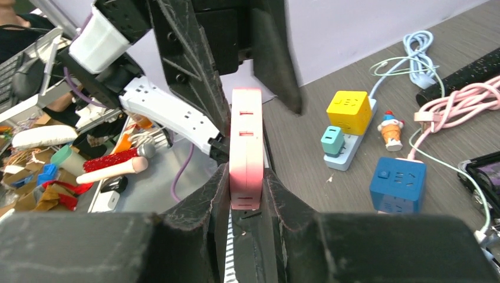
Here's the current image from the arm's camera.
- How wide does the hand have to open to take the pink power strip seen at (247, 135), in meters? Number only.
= 0.016
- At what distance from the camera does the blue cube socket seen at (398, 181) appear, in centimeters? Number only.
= 33.8
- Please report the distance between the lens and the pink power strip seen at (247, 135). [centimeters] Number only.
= 12.7
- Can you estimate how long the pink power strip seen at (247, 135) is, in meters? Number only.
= 0.066
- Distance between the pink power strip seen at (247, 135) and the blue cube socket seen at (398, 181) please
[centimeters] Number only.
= 29.5
